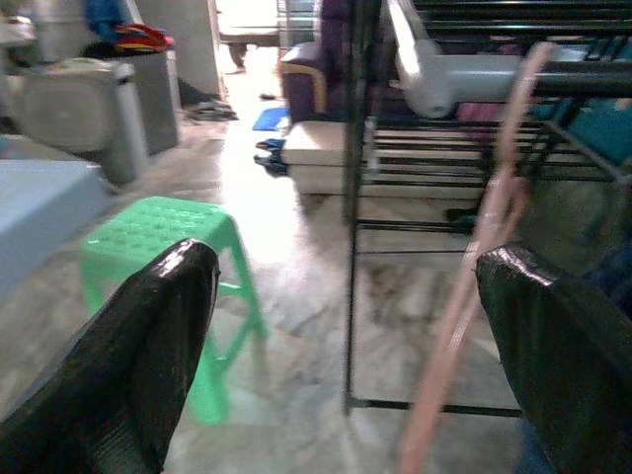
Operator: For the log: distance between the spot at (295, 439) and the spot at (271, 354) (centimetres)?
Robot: Approximately 25.4 cm.
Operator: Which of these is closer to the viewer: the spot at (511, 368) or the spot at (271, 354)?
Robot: The spot at (511, 368).
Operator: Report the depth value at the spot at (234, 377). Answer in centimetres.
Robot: Approximately 102.4 cm.
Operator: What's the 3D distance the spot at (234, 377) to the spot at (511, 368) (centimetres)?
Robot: Approximately 102.8 cm.
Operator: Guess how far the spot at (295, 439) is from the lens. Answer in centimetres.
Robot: Approximately 88.6 cm.
